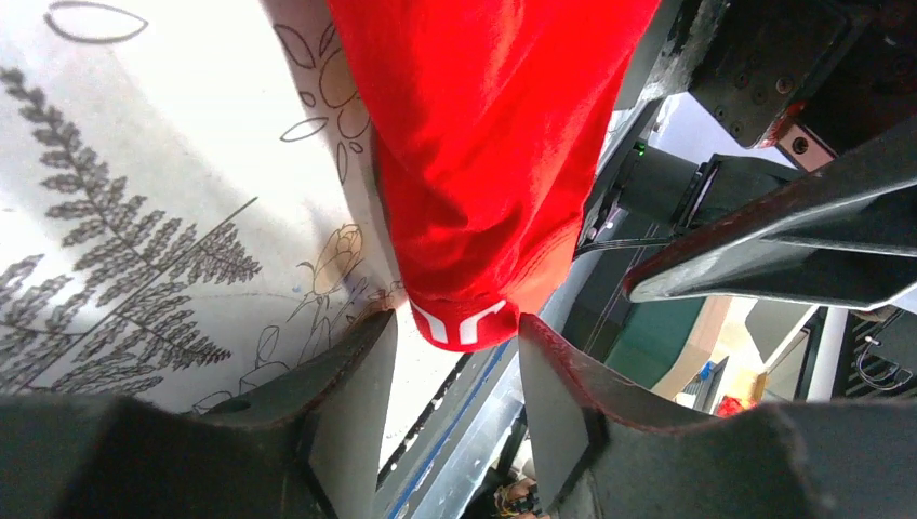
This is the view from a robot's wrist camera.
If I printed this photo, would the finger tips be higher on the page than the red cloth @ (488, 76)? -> no
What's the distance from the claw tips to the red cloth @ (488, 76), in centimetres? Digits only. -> 8.8
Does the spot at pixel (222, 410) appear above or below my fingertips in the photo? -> below
